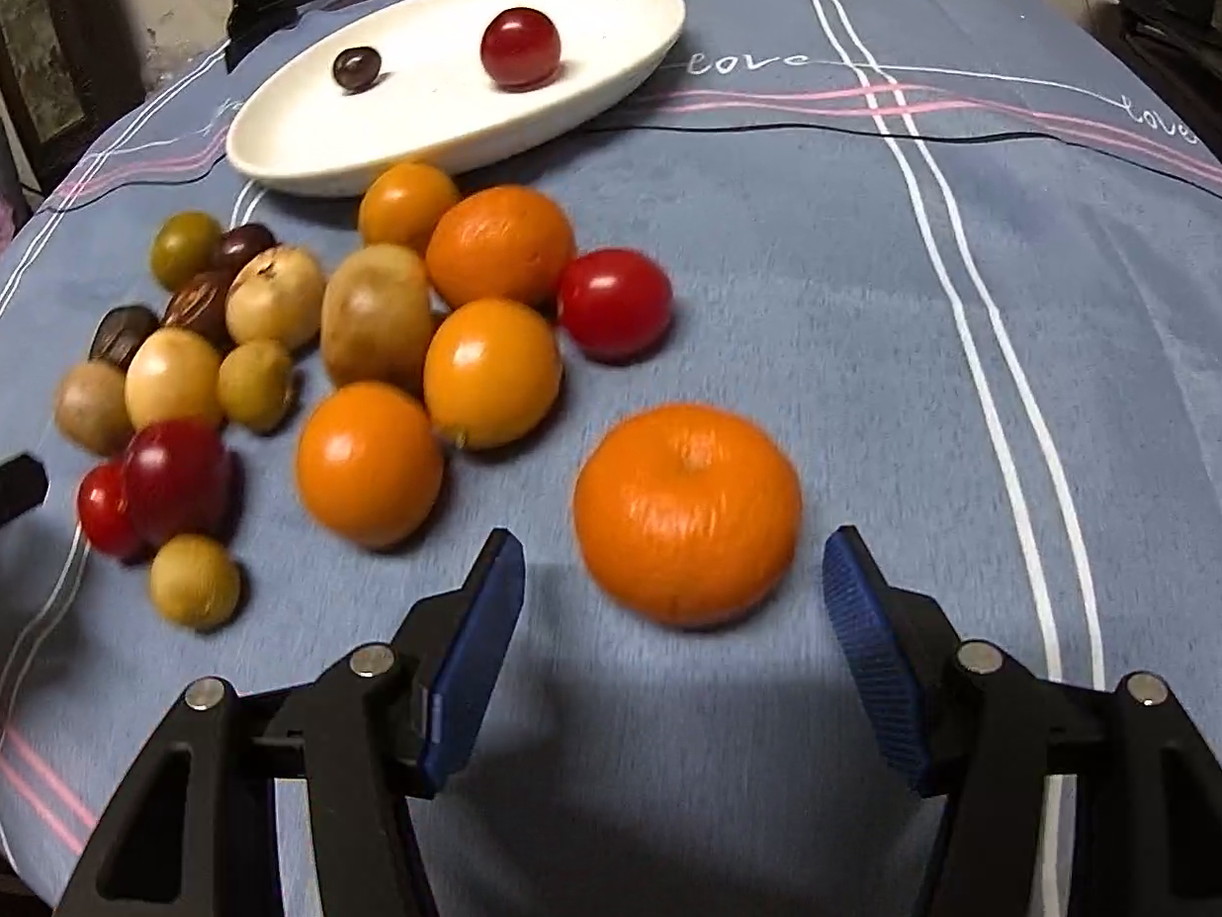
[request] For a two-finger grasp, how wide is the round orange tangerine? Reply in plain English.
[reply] Measured across, the round orange tangerine comes to 4 cm.
